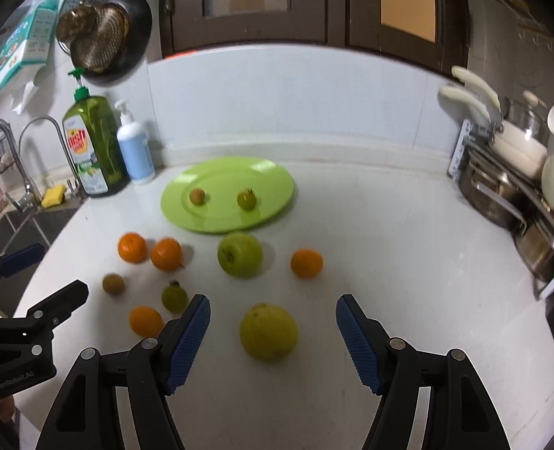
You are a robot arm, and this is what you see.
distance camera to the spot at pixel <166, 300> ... 8.1 inches
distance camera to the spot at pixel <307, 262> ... 9.5 inches
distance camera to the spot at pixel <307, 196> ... 14.8 inches
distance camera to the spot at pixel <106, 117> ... 12.6 inches
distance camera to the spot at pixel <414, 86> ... 14.2 inches
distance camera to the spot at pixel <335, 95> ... 15.6 inches
